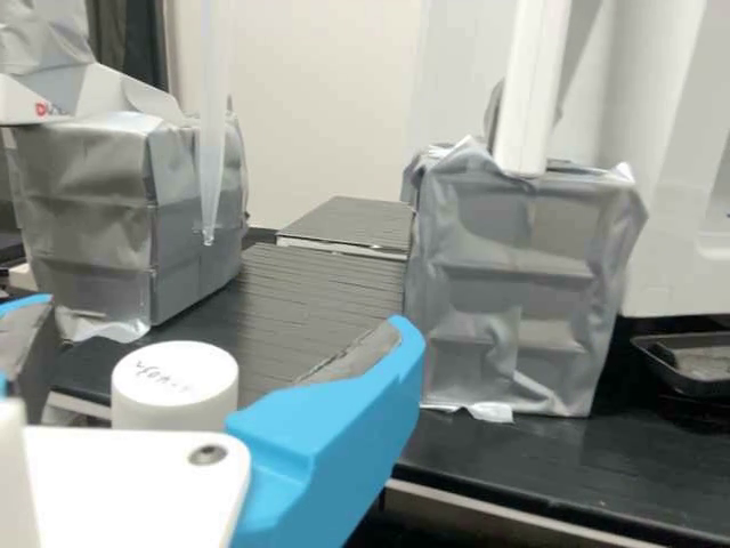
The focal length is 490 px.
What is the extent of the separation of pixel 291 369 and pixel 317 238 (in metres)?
0.26

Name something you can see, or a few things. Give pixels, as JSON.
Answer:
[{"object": "white-capped bottle", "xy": [175, 405]}]

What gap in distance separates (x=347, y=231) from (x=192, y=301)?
247mm

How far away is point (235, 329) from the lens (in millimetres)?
305

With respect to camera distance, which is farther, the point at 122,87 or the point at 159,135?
the point at 122,87

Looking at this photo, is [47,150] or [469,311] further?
[47,150]

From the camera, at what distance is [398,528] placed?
0.21m

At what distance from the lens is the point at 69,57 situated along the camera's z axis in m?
0.28

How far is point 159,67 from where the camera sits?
1068 mm

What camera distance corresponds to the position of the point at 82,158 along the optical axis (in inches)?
10.66

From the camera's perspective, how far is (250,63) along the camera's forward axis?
1.03 m

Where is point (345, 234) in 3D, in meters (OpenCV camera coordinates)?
(-0.026, -0.042, 0.533)

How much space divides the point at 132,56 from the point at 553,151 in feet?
3.30

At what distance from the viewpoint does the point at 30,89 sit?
0.870ft

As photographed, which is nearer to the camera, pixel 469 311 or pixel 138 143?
pixel 469 311

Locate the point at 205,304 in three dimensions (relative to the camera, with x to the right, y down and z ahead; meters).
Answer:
(-0.110, 0.021, 0.335)

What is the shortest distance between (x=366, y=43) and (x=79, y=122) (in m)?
0.79

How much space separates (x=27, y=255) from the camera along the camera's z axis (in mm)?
301
